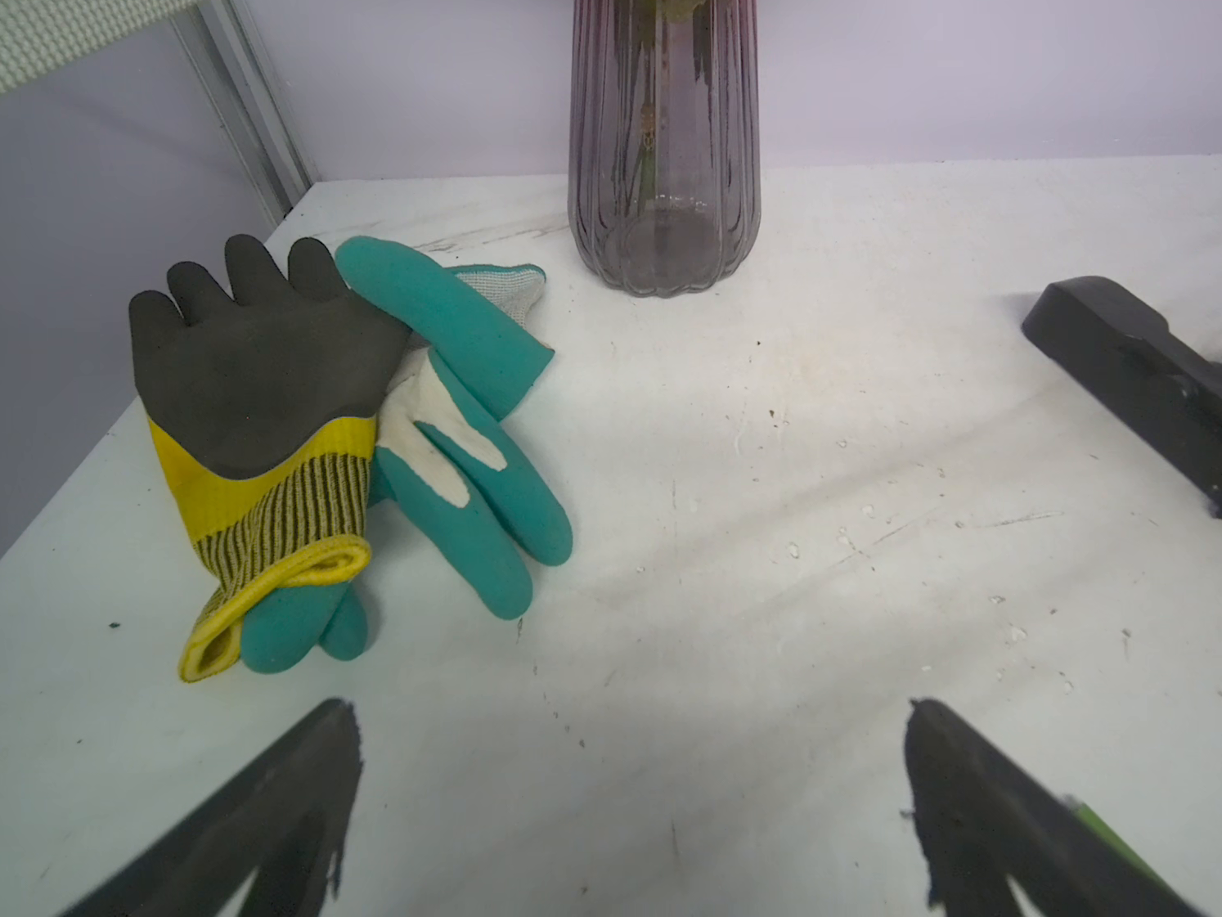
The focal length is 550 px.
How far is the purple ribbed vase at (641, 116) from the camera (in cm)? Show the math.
Real span ≈ 8.7 cm
Edges: (570, 116), (758, 116)
Span in pixels = 758 − 570 = 188 px
Depth = focal length × real span / span in pixels = 550 × 8.7 / 188 = 25.5 cm
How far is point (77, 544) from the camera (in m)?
0.210
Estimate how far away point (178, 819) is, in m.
0.150
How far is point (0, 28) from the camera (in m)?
0.129
